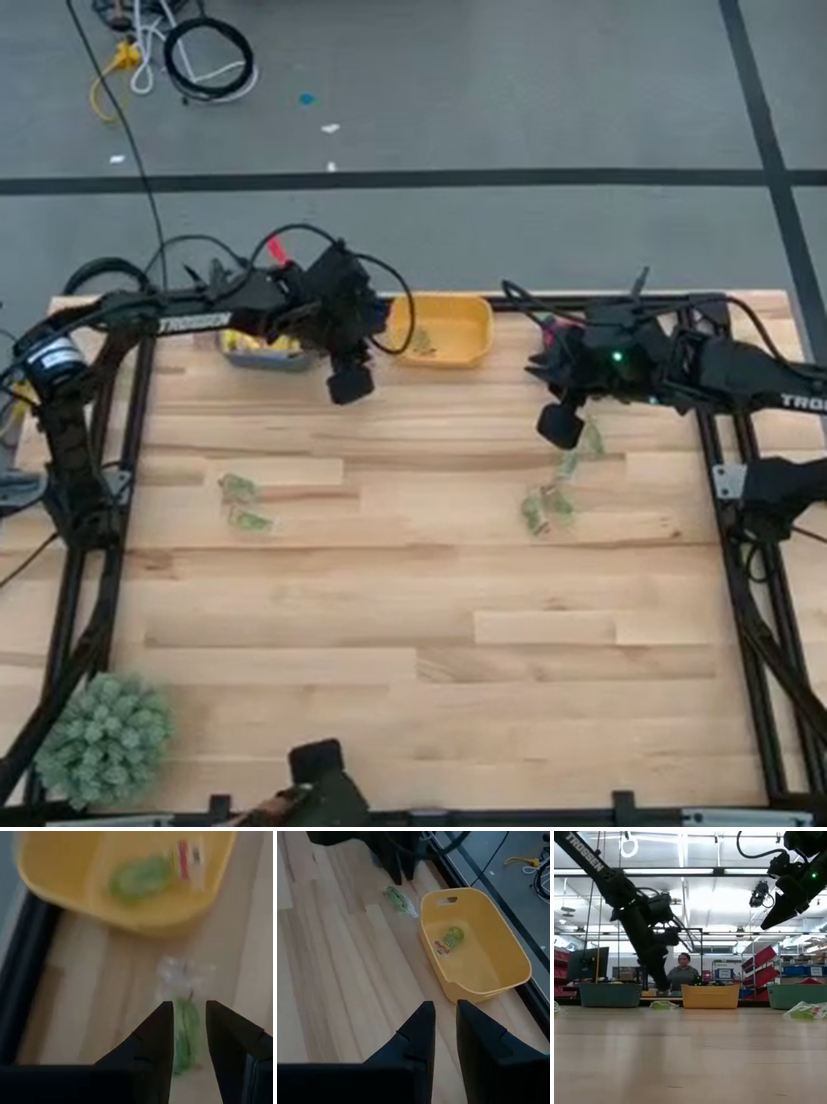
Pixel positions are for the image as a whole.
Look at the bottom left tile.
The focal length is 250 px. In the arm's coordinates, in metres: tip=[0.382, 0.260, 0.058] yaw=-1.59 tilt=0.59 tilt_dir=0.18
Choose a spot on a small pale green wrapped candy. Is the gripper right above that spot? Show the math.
Small pale green wrapped candy: pixel (183, 1015)
Going straight down, the gripper lands at: (190, 1016)
Gap right in the image ~ -0.003 m
Gap up in the image ~ 0.000 m
Image right, in the arm's axes = (cos(yaw), sin(yaw)) = (cos(-1.59), sin(-1.59)) = (-0.019, -1.000)
Image up, in the arm's axes = (-sin(yaw), cos(yaw)) = (1.000, -0.019)
Move = gap right * image right + gap up * image up = -0.003 * (-0.019, -1.000) + 0.000 * (1.000, -0.019) = (0.000, 0.003) m
Goal = tip + move = (0.382, 0.260) + (0.000, 0.003) = (0.382, 0.263) m
Distance to move = sqrt(0.000**2 + 0.003**2) = 0.003 m
Lined up (within 0.02 m)? 0.003 < 0.02, so yes
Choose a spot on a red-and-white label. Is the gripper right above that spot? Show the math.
Red-and-white label: pixel (190, 863)
Going straight down, the gripper lands at: (190, 1016)
Gap right in the image ~ 0.003 m
Gap up in the image ~ 0.105 m
Image right, in the arm's axes = (cos(yaw), sin(yaw)) = (cos(-1.59), sin(-1.59)) = (-0.019, -1.000)
Image up, in the arm's axes = (-sin(yaw), cos(yaw)) = (1.000, -0.019)
Move = gap right * image right + gap up * image up = 0.003 * (-0.019, -1.000) + 0.105 * (1.000, -0.019) = (0.105, -0.005) m
Goal = tip + move = (0.382, 0.260) + (0.105, -0.005) = (0.487, 0.255) m
Distance to move = sqrt(0.105**2 + (-0.005)**2) = 0.105 m
Lined up (within 0.02 m)? 0.105 >= 0.02, so no
